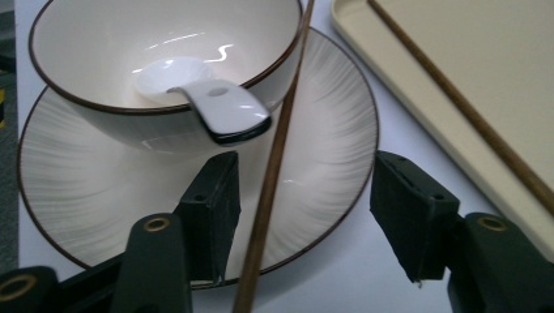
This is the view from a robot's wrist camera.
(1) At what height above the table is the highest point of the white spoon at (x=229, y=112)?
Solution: About 89 mm.
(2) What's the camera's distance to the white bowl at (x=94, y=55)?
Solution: About 136 mm.
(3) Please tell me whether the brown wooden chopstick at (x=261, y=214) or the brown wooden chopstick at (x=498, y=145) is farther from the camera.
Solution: The brown wooden chopstick at (x=498, y=145).
